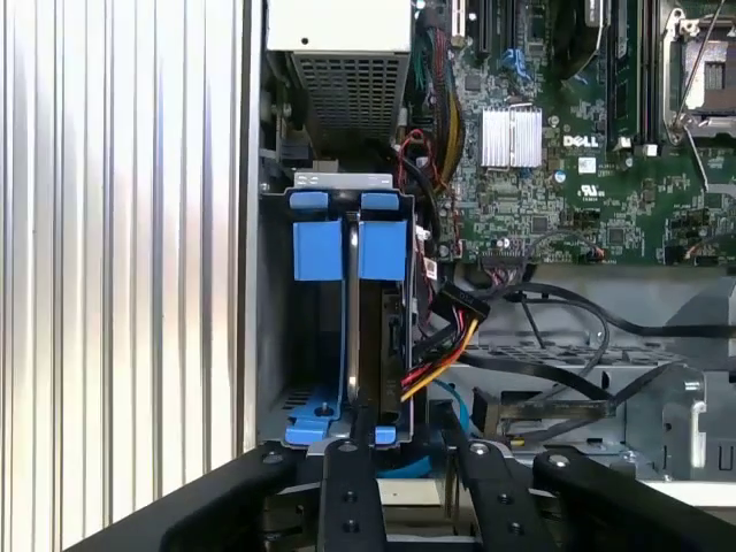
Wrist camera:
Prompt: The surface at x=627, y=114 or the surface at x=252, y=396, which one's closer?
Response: the surface at x=252, y=396

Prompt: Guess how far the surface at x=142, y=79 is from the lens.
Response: approximately 35.2 cm

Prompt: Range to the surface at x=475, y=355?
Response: approximately 25.3 cm

